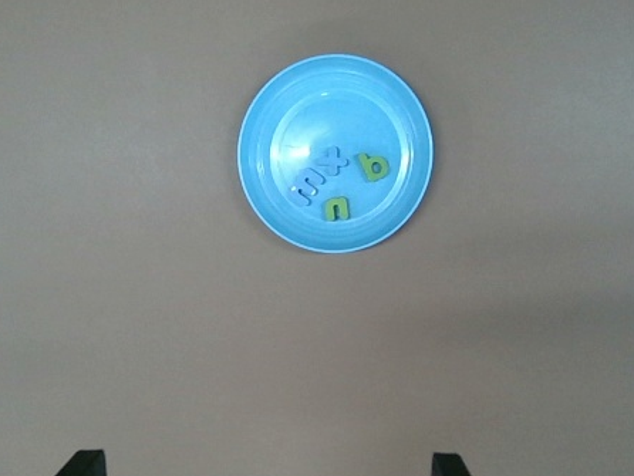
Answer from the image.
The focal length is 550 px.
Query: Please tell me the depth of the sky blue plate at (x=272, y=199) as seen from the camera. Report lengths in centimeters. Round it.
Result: 59 centimeters
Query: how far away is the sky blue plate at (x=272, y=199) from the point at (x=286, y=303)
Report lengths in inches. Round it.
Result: 5 inches
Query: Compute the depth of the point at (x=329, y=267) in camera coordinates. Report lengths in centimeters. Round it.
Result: 61 centimeters
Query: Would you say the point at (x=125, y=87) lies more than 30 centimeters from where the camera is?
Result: Yep
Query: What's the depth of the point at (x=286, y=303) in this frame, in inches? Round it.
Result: 24 inches
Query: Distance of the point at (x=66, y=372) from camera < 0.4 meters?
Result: Nope
